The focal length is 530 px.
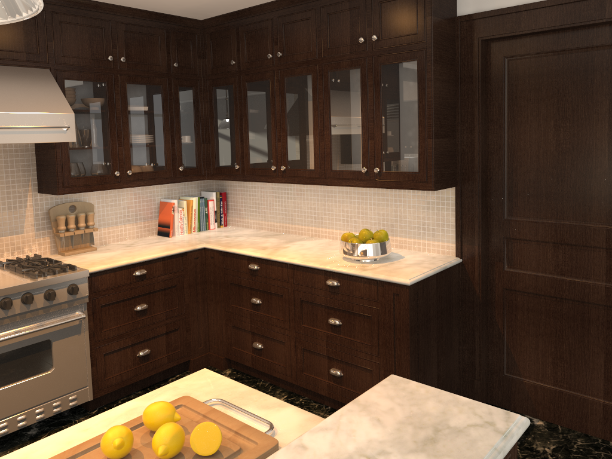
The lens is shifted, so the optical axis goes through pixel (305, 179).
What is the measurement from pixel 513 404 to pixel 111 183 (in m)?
2.92

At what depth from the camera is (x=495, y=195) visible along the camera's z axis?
310 cm

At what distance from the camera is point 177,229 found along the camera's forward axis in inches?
164

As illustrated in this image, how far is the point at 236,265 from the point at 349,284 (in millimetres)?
963

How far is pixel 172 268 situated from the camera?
3643mm

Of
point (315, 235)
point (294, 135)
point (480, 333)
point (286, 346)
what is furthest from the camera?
point (315, 235)

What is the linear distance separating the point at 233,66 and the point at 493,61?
186cm

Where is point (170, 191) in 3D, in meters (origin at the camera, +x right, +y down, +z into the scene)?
(-1.11, 0.10, 4.32)

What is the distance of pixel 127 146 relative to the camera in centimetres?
369

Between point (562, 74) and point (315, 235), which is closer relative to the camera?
point (562, 74)

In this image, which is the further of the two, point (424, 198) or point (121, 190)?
point (121, 190)

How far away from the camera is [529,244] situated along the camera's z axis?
301 cm

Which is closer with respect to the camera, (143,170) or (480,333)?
(480,333)

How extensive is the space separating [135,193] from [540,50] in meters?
2.98

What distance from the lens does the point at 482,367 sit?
3167mm

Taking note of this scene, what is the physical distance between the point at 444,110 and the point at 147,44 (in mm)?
2165

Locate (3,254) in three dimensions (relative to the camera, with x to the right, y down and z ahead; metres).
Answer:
(-1.94, 0.48, 3.39)

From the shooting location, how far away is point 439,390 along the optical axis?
1171mm

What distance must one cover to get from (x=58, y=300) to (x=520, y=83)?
9.49 ft

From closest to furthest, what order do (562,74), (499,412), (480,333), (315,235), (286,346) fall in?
(499,412) → (562,74) → (480,333) → (286,346) → (315,235)

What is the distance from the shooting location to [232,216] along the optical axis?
4547mm

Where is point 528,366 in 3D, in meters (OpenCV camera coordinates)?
(1.29, 1.09, 3.07)

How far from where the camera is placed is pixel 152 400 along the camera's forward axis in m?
1.54
